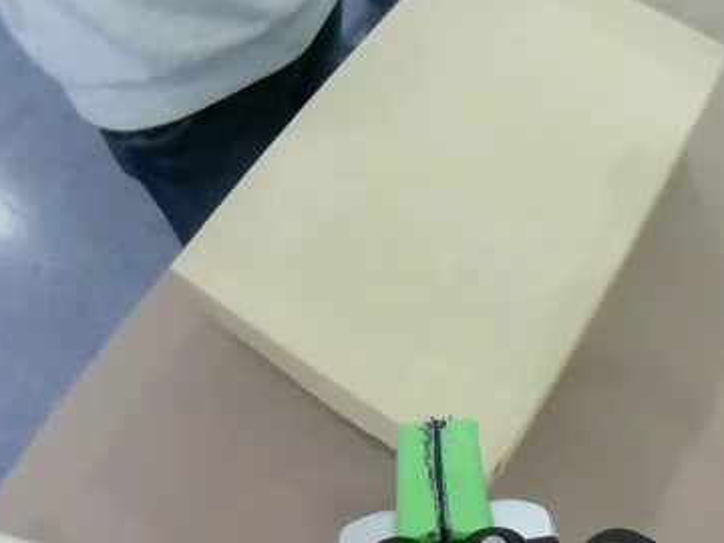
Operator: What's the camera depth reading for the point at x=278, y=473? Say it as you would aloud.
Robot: Forty-nine centimetres
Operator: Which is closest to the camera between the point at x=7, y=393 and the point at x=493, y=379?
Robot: The point at x=493, y=379
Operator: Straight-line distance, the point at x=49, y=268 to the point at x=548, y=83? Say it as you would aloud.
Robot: One hundred forty-five centimetres
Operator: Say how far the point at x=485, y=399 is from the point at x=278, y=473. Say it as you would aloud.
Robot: Eighteen centimetres
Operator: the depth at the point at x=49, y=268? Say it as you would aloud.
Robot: One hundred sixty-one centimetres
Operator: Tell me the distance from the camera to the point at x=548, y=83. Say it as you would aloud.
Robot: Forty-six centimetres
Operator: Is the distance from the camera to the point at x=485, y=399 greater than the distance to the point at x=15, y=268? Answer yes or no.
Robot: No
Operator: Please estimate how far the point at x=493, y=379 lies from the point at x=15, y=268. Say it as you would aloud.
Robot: One hundred fifty-three centimetres
